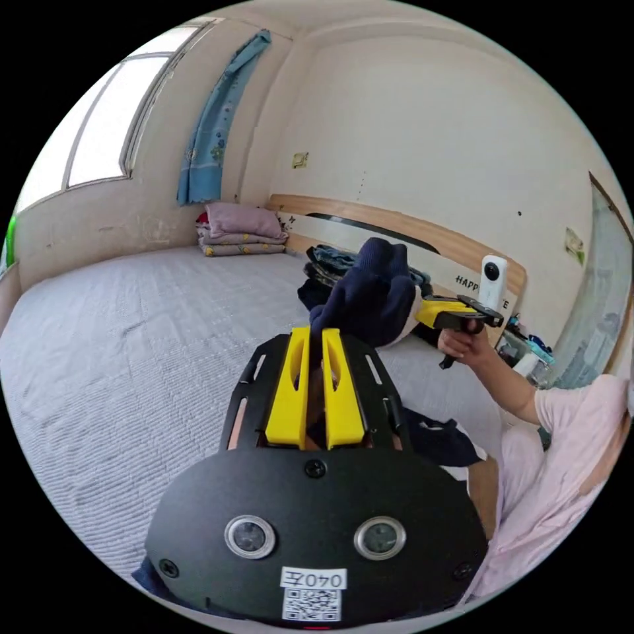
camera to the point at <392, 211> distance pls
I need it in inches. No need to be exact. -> 40
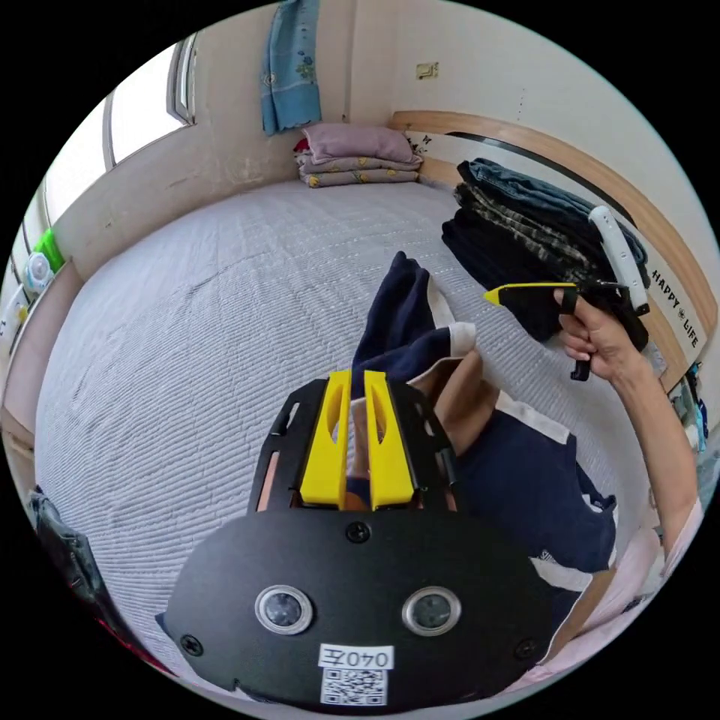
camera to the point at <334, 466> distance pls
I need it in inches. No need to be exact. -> 3
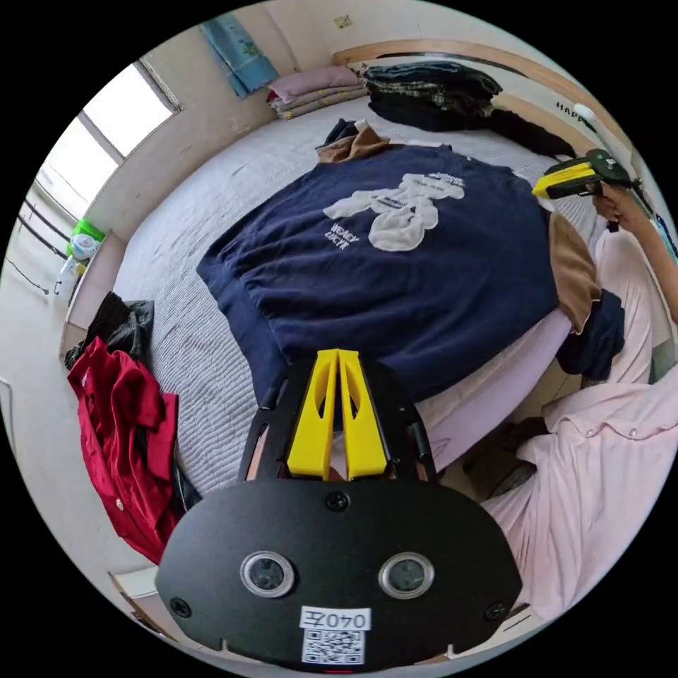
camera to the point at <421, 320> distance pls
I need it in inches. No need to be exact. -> 8
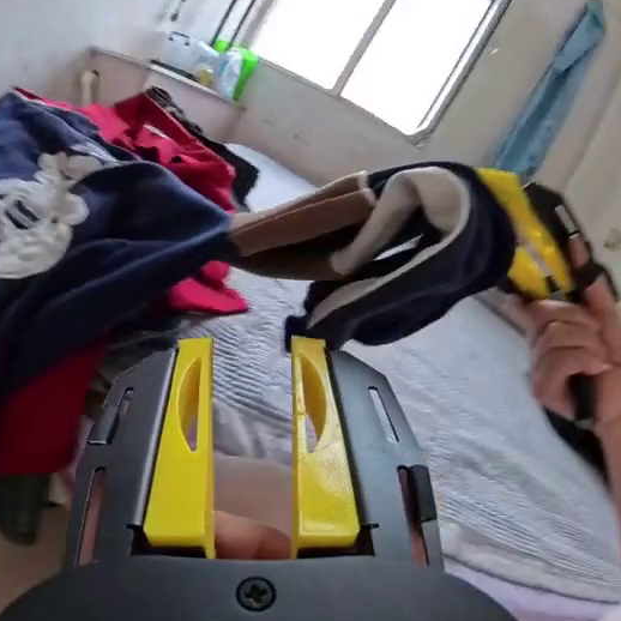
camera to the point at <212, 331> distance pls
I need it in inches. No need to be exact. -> 13
